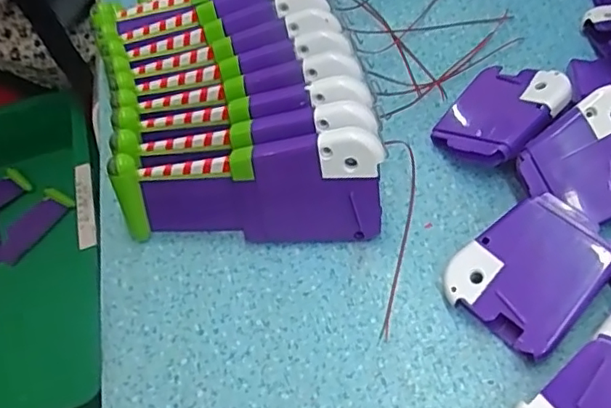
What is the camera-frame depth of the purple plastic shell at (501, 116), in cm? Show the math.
Edge pixels: (552, 70), (466, 159)
Actual span across the line of sight ~ 6.2 cm
Apparent span = sqrt((552 - 466)**2 + (159 - 70)**2) = 124 px
Focal length ~ 580 px
Depth = focal length * actual span / apparent span = 580 * 6.2 / 124 = 29.0 cm
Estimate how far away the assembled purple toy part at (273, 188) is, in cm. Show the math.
Edge pixels: (116, 196), (379, 181)
Actual span across the line of sight ~ 11.9 cm
Apparent span = sqrt((379 - 116)**2 + (196 - 181)**2) = 263 px
Depth = focal length * actual span / apparent span = 580 * 11.9 / 263 = 26.2 cm
